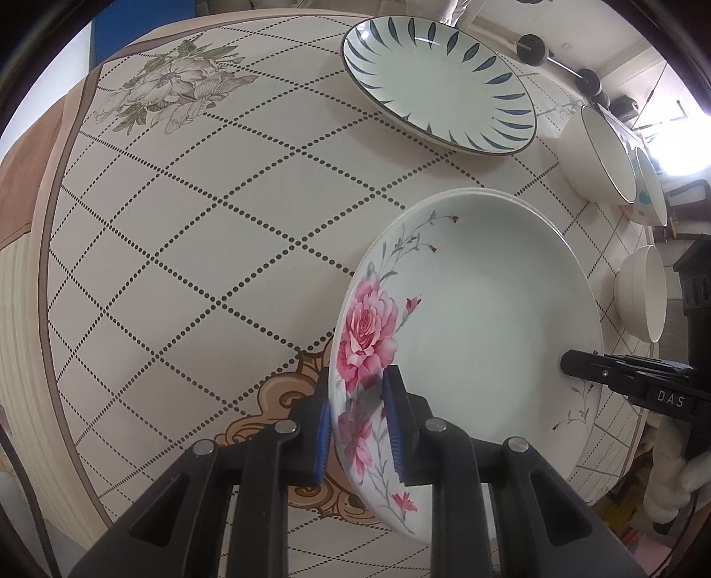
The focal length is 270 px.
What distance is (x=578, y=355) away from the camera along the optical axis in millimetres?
150

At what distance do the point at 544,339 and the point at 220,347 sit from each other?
225 mm

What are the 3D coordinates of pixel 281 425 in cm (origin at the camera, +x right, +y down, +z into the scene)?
(-2.4, 3.8, 7.7)

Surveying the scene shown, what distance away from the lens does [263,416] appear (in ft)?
0.525

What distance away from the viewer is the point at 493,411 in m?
0.159

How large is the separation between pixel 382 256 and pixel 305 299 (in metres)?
0.062

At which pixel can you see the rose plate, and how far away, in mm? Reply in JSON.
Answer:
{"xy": [480, 320], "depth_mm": 159}

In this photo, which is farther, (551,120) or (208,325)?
(551,120)

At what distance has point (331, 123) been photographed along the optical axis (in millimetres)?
167

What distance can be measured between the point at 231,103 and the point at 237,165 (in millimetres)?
65

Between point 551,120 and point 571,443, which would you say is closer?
point 571,443

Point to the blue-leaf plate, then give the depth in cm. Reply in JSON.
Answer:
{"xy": [440, 80], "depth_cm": 18.2}

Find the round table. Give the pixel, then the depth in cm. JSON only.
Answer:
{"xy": [187, 249], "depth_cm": 15.3}

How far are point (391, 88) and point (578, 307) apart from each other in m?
0.224

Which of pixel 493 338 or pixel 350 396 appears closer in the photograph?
pixel 350 396

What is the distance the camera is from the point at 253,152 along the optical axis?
0.159 m

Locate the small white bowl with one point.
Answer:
(642, 298)

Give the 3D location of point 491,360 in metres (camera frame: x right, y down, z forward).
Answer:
(0.088, 0.038, 0.160)

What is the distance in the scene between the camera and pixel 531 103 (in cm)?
16.5

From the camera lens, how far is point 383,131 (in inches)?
6.82

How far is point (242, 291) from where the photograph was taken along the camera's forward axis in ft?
0.521
